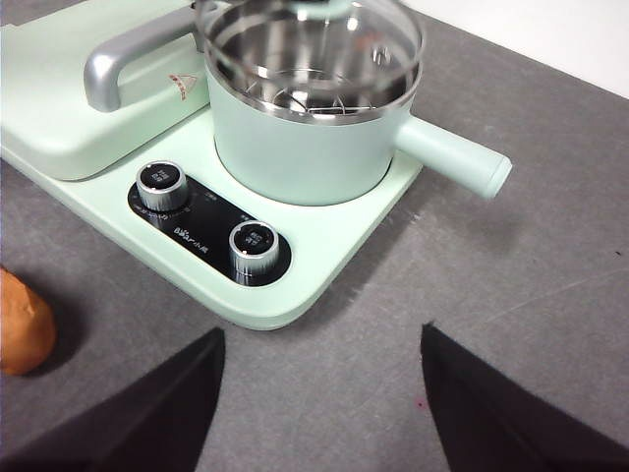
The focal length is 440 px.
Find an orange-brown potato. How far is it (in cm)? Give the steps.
Pixel: (29, 333)
Endpoints: (28, 287), (28, 371)
Size in the image = 371 - 287 = 84 px
True size ≈ 5.3 cm
Distance = focal length · true size / size in the image = 440 · 5.3 / 84 = 27.8 cm
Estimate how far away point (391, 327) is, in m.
0.349
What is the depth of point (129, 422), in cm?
7.7
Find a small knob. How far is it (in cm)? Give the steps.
Pixel: (162, 184)
Endpoints: (158, 161), (166, 210)
Size in the image = √((166 - 158)² + (210 - 161)²) = 50 px
True size ≈ 3.6 cm
Distance = focal length · true size / size in the image = 440 · 3.6 / 50 = 31.7 cm
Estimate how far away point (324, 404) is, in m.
0.307
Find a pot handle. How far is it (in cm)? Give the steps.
Pixel: (475, 166)
Endpoints: (399, 129), (504, 181)
Size in the image = √((504 - 399)² + (181 - 129)²) = 117 px
True size ≈ 8.0 cm
Distance = focal length · true size / size in the image = 440 · 8.0 / 117 = 30.1 cm
